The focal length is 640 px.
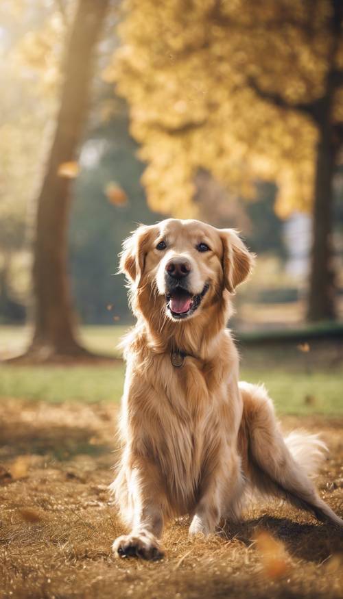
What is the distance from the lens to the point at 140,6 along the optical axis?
1449cm

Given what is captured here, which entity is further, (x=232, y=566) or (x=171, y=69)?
(x=171, y=69)

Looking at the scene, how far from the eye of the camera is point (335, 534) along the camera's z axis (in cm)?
292

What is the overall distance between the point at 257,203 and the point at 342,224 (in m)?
4.86

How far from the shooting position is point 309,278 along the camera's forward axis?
51.6 feet

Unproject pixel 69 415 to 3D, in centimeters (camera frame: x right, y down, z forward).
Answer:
(-113, 129, 714)

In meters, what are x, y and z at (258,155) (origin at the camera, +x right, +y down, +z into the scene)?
(2.36, -3.94, 17.53)

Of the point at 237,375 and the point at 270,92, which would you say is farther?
the point at 270,92

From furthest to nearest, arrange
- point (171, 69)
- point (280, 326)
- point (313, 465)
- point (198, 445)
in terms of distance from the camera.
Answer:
1. point (280, 326)
2. point (171, 69)
3. point (313, 465)
4. point (198, 445)

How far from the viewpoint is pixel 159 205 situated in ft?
59.9

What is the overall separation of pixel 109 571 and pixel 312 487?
59.9 inches

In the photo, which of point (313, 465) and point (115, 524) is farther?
point (313, 465)

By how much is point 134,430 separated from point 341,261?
114 ft

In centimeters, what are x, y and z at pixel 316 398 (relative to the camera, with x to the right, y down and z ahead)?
(181, 124, 805)

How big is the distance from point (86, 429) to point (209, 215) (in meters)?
23.7

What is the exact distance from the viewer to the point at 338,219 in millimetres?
35281

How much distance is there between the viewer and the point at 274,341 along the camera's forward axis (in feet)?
44.7

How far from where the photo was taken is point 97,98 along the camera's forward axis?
27125mm

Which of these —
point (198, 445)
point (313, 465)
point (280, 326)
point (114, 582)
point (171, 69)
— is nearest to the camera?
point (114, 582)

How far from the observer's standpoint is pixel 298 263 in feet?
163

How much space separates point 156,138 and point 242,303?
14.6m

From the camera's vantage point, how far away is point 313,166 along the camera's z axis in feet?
58.2

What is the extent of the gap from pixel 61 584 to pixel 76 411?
5.30 m
